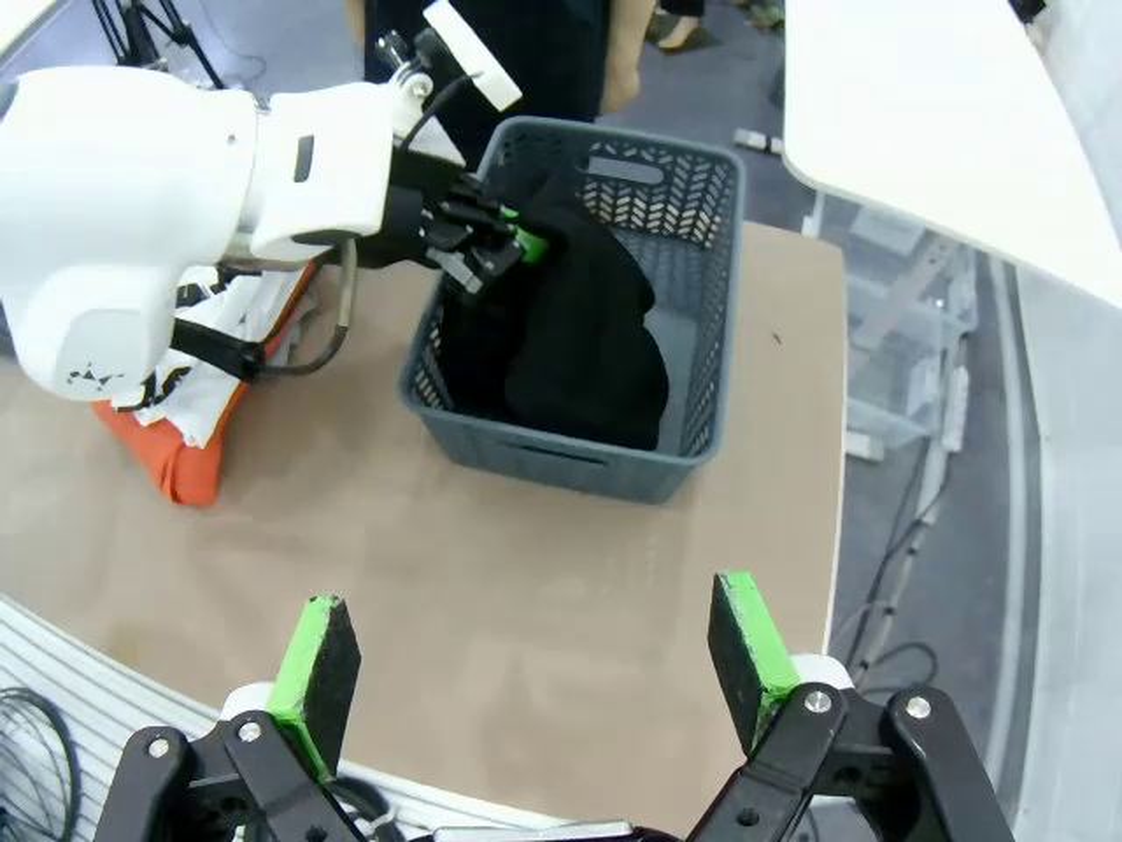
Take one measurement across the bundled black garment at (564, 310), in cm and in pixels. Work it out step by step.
Physical span: about 15.4 cm
Edges: (539, 429), (586, 211)
Span in the image = sqrt((586 - 539)^2 + (429 - 211)^2) = 223 px
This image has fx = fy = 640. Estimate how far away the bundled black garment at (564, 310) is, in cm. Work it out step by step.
Depth = focal length * physical span / span in the image = 640 * 15.4 / 223 = 44.2 cm
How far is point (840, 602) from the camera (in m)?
1.362
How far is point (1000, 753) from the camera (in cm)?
116.5
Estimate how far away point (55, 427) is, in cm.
55.3
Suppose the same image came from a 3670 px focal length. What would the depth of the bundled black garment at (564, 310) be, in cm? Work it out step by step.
Depth = focal length * physical span / span in the image = 3670 * 15.4 / 223 = 253.4 cm
